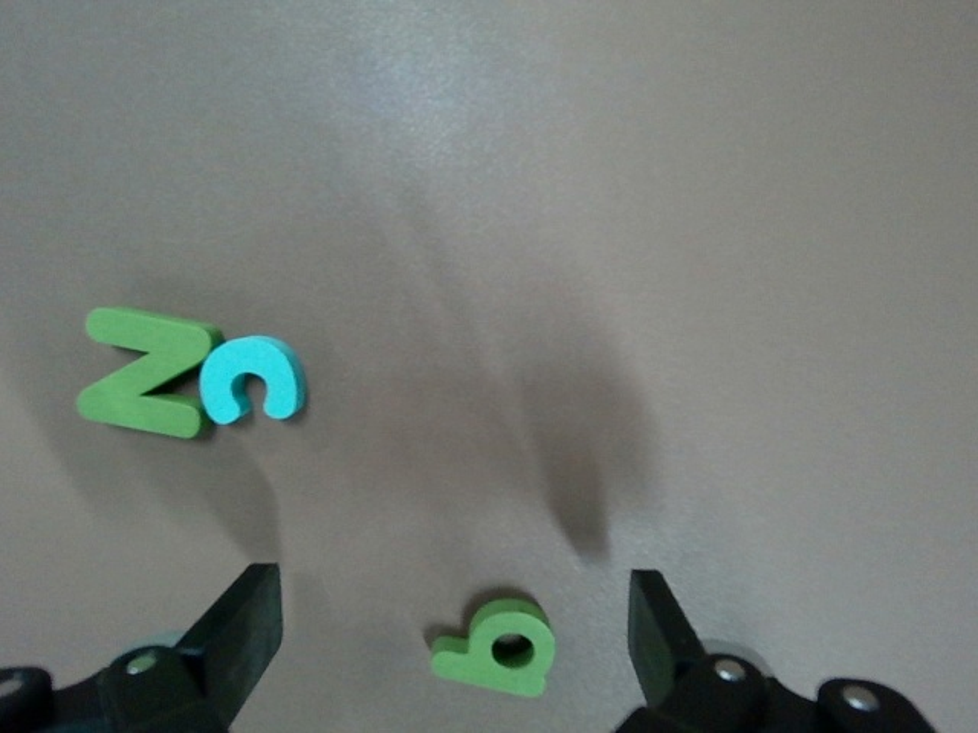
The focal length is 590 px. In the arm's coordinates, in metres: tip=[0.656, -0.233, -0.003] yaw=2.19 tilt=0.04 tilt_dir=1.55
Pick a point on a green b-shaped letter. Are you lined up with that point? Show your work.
Green b-shaped letter: at (497, 649)
Spot straight below the gripper: (457, 591)
Gap right in the picture ≈ 0.011 m
Gap up in the picture ≈ -0.018 m
Picture right, in the arm's axes = (cos(yaw), sin(yaw)) = (cos(2.19), sin(2.19)) = (-0.580, 0.814)
Picture up, in the arm's axes = (-sin(yaw), cos(yaw)) = (-0.814, -0.580)
Move = gap right · picture right + gap up · picture up = 0.011 · (-0.580, 0.814) + (-0.018) · (-0.814, -0.580) = (0.008, 0.019) m
New position = tip + move = (0.656, -0.233) + (0.008, 0.019) = (0.664, -0.214) m
Distance to move = √(0.008² + 0.019²) = 0.021 m
Lined up (within 0.02 m)? 0.021 ≥ 0.02, so no
